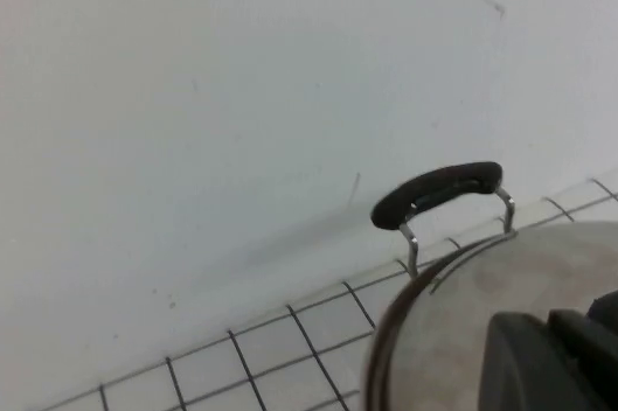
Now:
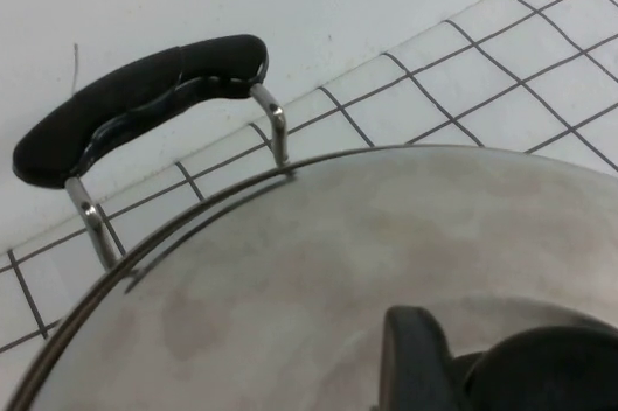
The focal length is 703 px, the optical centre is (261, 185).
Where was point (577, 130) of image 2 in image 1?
out of view
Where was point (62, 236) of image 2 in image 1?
[323, 298]
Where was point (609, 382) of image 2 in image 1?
moved
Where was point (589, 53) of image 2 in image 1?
out of view
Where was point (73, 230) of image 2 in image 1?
[330, 295]
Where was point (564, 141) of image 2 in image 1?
out of view
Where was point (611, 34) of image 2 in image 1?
out of view
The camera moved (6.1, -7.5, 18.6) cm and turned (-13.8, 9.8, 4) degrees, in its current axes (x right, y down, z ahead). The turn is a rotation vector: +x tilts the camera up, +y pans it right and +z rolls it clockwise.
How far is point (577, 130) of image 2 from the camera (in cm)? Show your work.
Same point in image 1: out of view, so can't triangulate
Depth by eye ≈ 42.5 cm
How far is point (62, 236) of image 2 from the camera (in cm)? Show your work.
Same point in image 1: (323, 298)
Lens distortion: small
Without the rotation = (323, 298) rotated by (13.8, -9.8, -4) degrees = (204, 127)
Parallax in x = 204 - 62 = 142 px
Pixels from centre = 204 - 261 = -57 px
Depth = (focal length · move right - pixels from centre · move ahead) / parallax = (703 · 6.1 - (-57) · 18.6) / 142 = (4288.3 - (-1060.2)) / 142 = 5348.5 / 142 = 37.7 cm
